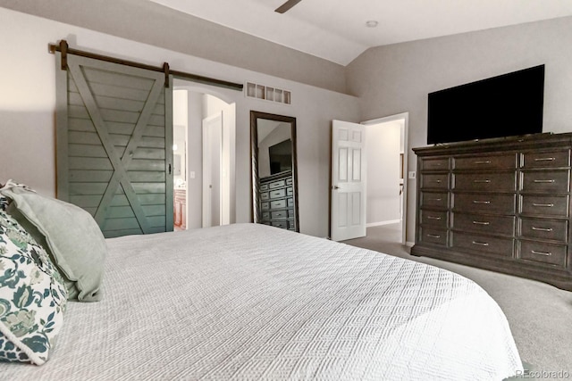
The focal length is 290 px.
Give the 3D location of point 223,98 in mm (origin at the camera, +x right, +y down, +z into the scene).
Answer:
(-831, -1232, 3863)

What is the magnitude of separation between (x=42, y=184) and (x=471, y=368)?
346 cm

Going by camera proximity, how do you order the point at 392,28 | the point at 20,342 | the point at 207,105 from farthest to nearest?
the point at 207,105
the point at 392,28
the point at 20,342

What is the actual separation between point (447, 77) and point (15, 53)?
4.99 metres

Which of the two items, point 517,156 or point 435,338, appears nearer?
point 435,338

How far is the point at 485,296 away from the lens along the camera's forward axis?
3.47ft

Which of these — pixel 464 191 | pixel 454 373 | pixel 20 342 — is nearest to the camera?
pixel 20 342

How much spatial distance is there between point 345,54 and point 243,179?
121 inches

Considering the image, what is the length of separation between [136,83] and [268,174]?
78.4 inches

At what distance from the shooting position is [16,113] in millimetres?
2602

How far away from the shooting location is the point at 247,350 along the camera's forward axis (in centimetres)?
67

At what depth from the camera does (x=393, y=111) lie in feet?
15.8

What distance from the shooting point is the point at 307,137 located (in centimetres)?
470

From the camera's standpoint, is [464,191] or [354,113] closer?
[464,191]

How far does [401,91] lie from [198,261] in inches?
177

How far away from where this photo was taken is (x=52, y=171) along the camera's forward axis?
9.10 ft

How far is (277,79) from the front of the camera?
429cm

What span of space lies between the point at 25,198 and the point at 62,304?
1.22 feet

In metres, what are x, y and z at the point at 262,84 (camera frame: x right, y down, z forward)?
(-0.34, -1.53, 4.14)

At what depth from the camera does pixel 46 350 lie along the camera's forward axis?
630 millimetres

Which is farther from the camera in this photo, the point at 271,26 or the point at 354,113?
the point at 354,113

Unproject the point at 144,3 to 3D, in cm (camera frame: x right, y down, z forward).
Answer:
(-171, -226, 348)

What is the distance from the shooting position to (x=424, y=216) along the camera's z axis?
12.6 ft
